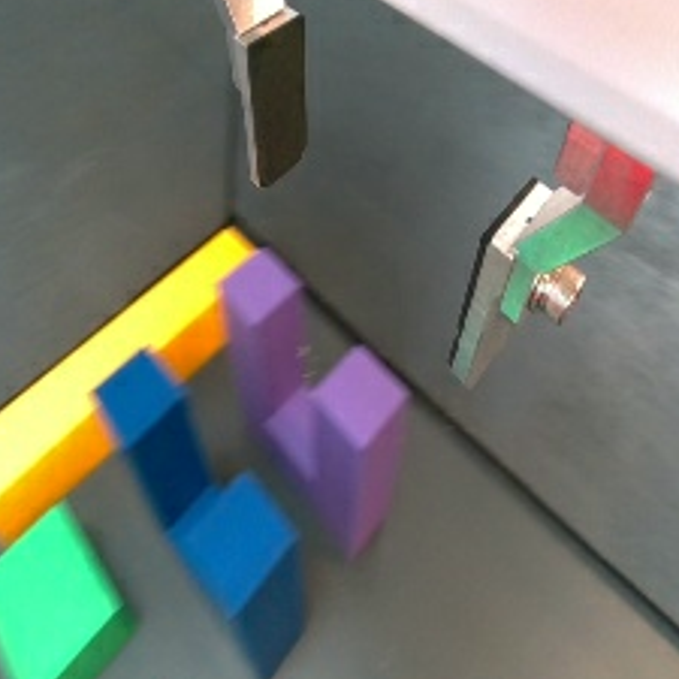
Am I right that the spot at 104,312 is closer to the camera than the spot at 318,523, or not? True or false?
=> false
What distance is the spot at 218,345 from the camera at?
=> 0.343 m
Looking at this photo, what's the depth of the spot at 511,242?
=> 0.113 m
Give me the depth of the spot at 348,245.
=> 0.351 m
What is the direct line distance between the spot at 315,641 and the spot at 511,242?
=> 0.203 m
If I'm looking through this camera, how far away is the spot at 433,611?
=> 0.261 m
Tell me the distance from the camera to the spot at 315,641.
=> 0.252 m
